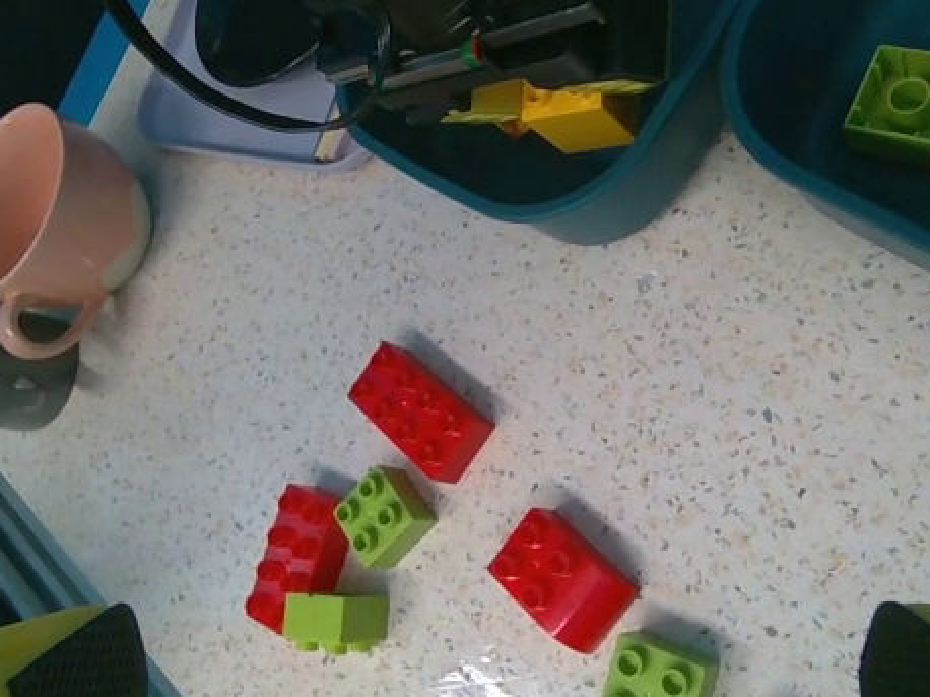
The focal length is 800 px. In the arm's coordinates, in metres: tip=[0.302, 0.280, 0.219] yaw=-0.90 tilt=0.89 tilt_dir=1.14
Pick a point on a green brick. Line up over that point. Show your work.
Green brick: pixel (660, 685)
Spot straight below the gripper: (803, 615)
Offset right in the picture ~ -0.044 m
Offset up in the picture ~ -0.021 m
Picture right, in the arm's axes = (cos(yaw), sin(yaw)) = (cos(-0.90), sin(-0.90)) = (0.622, -0.783)
Picture up, in the arm's axes = (-sin(yaw), cos(yaw)) = (0.783, 0.622)
Move = offset right * picture right + offset up * picture up = -0.044 * (0.622, -0.783) + (-0.021) * (0.783, 0.622) = (-0.044, 0.021) m
Goal = tip + move = (0.302, 0.280) + (-0.044, 0.021) = (0.258, 0.301) m
Distance to move = sqrt((-0.044)**2 + 0.021**2) = 0.049 m
Lined up before moving (within 0.02 m)? 0.049 >= 0.02, so no
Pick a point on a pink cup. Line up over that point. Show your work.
Pink cup: pixel (47, 224)
Spot straight below the gripper: (803, 615)
Offset right in the picture ~ -0.348 m
Offset up in the picture ~ 0.200 m
Picture right, in the arm's axes = (cos(yaw), sin(yaw)) = (cos(-0.90), sin(-0.90)) = (0.622, -0.783)
Picture up, in the arm's axes = (-sin(yaw), cos(yaw)) = (0.783, 0.622)
Move = offset right * picture right + offset up * picture up = -0.348 * (0.622, -0.783) + 0.200 * (0.783, 0.622) = (-0.060, 0.397) m
Goal = tip + move = (0.302, 0.280) + (-0.060, 0.397) = (0.242, 0.677) m
Distance to move = sqrt((-0.060)**2 + 0.397**2) = 0.402 m
Lined up before moving (within 0.02 m)? 0.402 >= 0.02, so no
